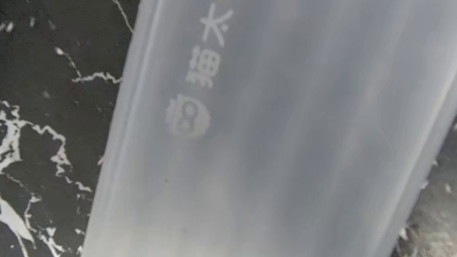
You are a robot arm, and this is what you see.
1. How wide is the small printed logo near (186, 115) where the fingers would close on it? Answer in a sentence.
Side to side, the width of the small printed logo near (186, 115) is about 0.5in.
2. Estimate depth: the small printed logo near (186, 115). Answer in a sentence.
The photo places the small printed logo near (186, 115) at a depth of 4.1in.
